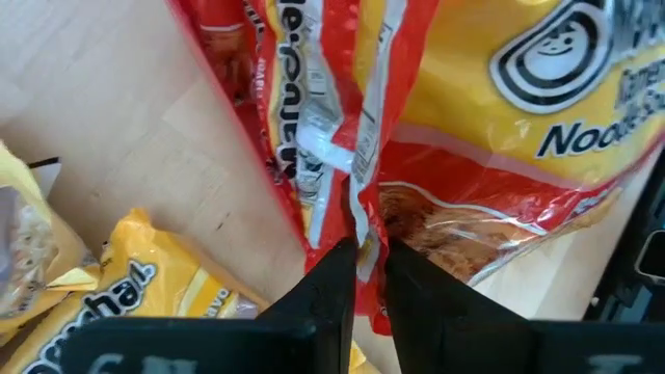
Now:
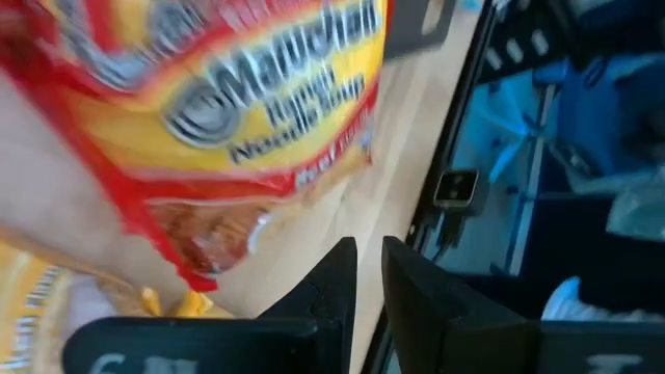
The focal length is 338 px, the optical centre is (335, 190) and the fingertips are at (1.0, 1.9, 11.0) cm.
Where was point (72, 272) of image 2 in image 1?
[237, 295]
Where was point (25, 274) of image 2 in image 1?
[201, 293]
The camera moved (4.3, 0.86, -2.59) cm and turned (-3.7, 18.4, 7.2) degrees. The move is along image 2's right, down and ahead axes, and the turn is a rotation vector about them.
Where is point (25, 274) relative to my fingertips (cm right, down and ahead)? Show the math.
In image 1: (201, 293)
Lens distortion: small
With the camera's turn undone = (201, 293) rotated by (3.7, -18.4, -7.2) degrees = (73, 314)
Parallax in x = 73 - 25 = 48 px
Pixels from centre = 73 - 335 = -262 px
Depth = (focal length * move right - pixels from centre * move ahead) / parallax = (338 * 4.3 - (-262) * (-2.59)) / 48 = (1453.4 - 678.58) / 48 = 774.82 / 48 = 16.1 cm
Right of the camera: about -15.0 cm
Down from the camera: about 4.1 cm
Offset = (right, down, depth) - fingertips = (-15.0, 4.1, 16.1) - (1.0, 1.9, 11.0) = (-16.0, 2.2, 5.1) cm
Between the fingers? no
